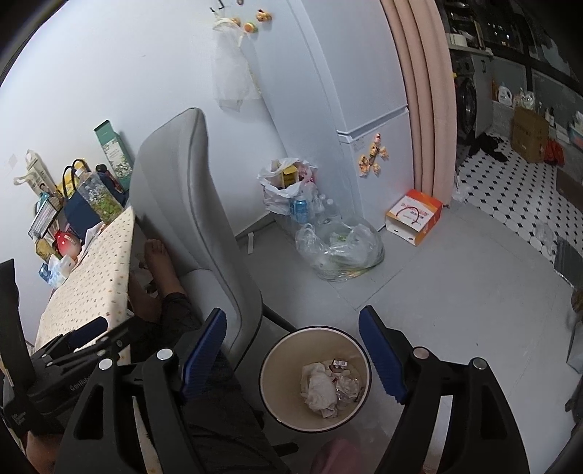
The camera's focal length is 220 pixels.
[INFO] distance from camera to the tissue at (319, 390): 564 millimeters.
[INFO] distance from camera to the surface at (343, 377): 565 millimeters.
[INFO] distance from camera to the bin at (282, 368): 519 millimeters.
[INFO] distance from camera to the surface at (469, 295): 730 millimeters.
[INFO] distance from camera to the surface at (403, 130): 844 millimeters.
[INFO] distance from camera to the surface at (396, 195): 1044 millimeters.
